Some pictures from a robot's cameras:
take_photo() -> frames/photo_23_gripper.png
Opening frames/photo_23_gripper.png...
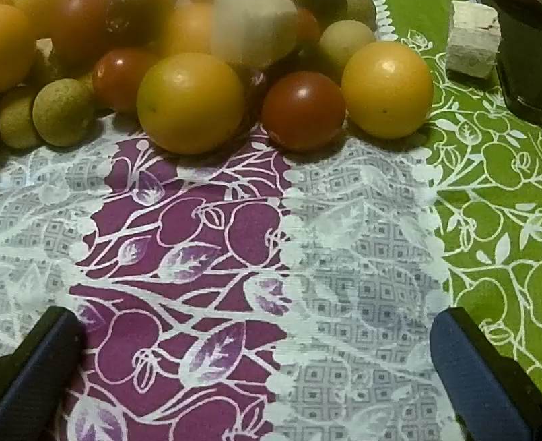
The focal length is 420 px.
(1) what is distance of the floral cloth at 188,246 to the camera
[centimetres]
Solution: 11.5 cm from the camera.
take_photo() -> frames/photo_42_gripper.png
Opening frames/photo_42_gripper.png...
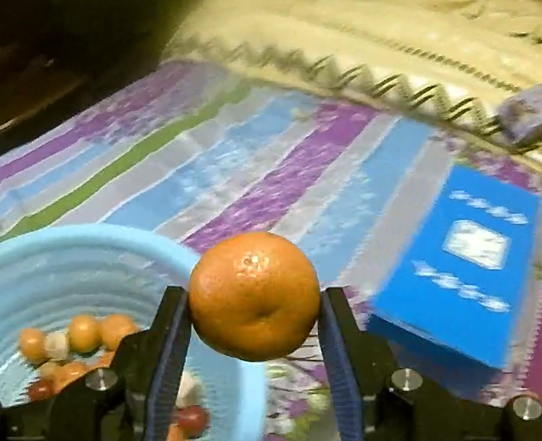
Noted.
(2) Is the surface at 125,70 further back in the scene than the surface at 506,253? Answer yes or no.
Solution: Yes
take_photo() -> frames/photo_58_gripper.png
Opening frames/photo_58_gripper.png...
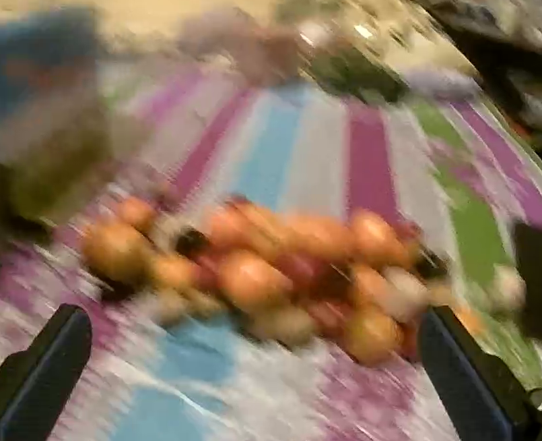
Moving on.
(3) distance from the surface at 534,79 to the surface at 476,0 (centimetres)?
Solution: 35.9 cm
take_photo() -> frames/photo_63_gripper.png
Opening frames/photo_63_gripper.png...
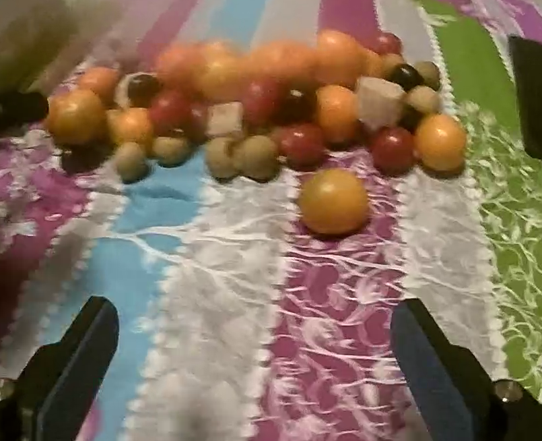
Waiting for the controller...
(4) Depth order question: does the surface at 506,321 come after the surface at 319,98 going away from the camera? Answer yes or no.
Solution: No
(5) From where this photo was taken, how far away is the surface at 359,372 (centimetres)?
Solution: Looks like 17.1 cm.
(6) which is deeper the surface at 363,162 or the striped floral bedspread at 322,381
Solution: It would be the surface at 363,162.
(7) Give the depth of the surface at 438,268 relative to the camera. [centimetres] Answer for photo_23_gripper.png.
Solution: Looks like 10.9 cm.
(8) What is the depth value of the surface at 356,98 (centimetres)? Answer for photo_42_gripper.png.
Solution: Approximately 76.0 cm.
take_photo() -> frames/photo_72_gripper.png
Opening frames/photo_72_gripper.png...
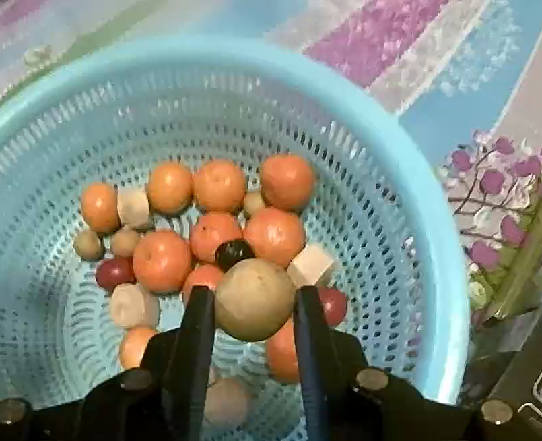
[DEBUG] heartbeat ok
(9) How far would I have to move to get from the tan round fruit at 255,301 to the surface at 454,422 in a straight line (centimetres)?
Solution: It comes to 6.0 cm.
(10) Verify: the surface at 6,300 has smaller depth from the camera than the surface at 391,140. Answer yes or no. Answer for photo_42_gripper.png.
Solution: Yes
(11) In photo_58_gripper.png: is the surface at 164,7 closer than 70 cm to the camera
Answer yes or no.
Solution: No
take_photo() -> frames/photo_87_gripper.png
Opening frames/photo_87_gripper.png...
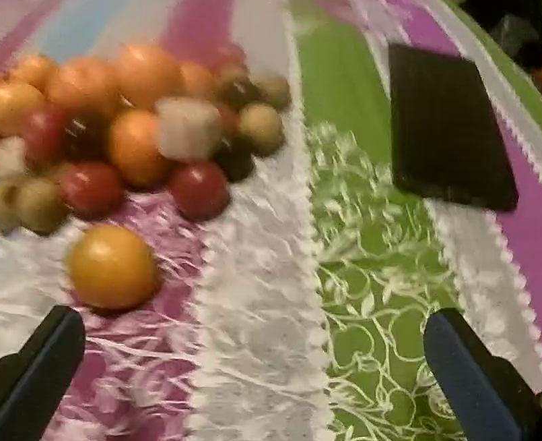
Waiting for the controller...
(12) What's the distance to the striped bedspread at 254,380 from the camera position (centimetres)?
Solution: Its depth is about 14.5 cm.
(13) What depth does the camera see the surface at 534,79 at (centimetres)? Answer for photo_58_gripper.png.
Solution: Somewhere near 111.7 cm.
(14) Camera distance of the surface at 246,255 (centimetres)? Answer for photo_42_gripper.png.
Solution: Somewhere near 11.3 cm.
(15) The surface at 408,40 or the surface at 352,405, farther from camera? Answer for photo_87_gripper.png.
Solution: It's the surface at 408,40.
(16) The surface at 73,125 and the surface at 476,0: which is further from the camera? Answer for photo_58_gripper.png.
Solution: Farther: the surface at 476,0
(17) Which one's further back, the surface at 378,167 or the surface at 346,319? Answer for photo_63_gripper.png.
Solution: It's the surface at 378,167.
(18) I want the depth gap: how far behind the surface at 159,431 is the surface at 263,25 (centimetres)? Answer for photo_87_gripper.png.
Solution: Something like 19.2 cm.
